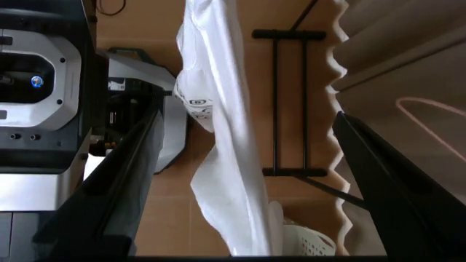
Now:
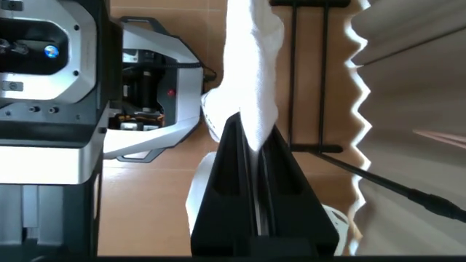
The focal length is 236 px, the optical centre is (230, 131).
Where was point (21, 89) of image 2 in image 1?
[4, 117]
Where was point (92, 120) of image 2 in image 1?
[73, 146]
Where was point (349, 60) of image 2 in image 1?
[328, 87]
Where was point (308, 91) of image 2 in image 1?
[291, 116]
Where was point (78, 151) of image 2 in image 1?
[56, 176]
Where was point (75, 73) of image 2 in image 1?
[58, 101]
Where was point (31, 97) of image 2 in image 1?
[14, 124]
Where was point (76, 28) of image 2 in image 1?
[62, 60]
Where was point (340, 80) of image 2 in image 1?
[320, 106]
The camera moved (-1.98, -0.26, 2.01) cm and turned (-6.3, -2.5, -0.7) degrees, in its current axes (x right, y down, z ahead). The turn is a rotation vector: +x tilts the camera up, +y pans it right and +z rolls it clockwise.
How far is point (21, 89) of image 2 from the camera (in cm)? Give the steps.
Match in image 1: (4, 117)
Lens distortion: small
Corrected for the turn = (4, 117) rotated by (6.3, 2.5, 0.7) degrees = (21, 89)
Disparity in x = 21 - 21 = 0 px, too small to triangulate
Depth by eye ≈ 32.0 cm
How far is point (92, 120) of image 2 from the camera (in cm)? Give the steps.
Match in image 1: (73, 146)
Lens distortion: small
Corrected for the turn = (73, 146) rotated by (6.3, 2.5, 0.7) degrees = (88, 118)
Disparity in x = 88 - 92 = -4 px, too small to triangulate
Depth by eye ≈ 34.8 cm
